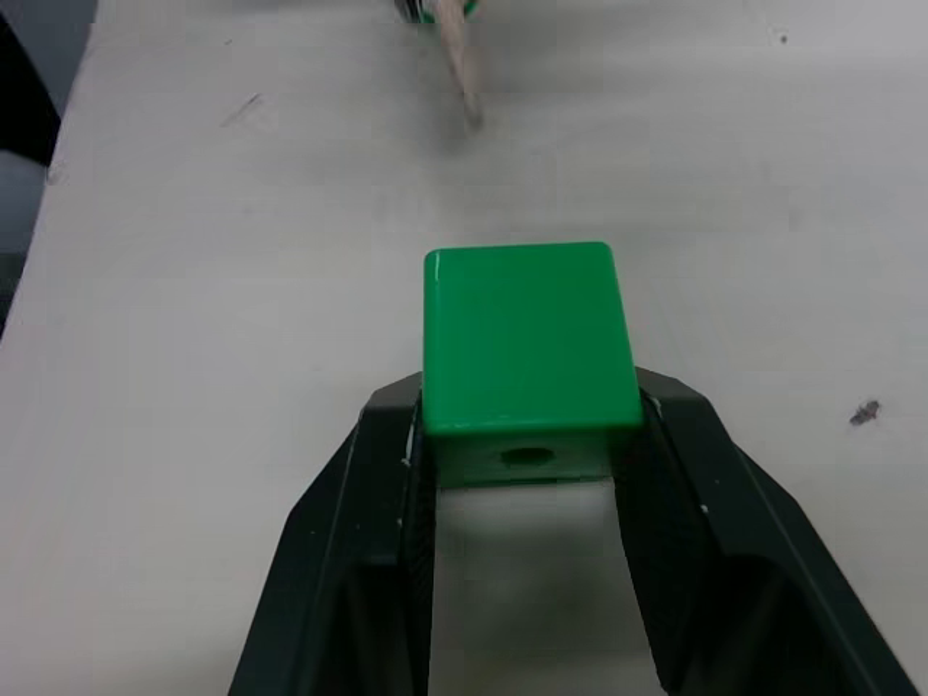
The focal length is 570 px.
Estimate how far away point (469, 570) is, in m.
0.084
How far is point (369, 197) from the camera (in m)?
0.122
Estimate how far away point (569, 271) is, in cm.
8.0
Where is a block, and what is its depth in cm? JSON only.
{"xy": [529, 384], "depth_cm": 7.3}
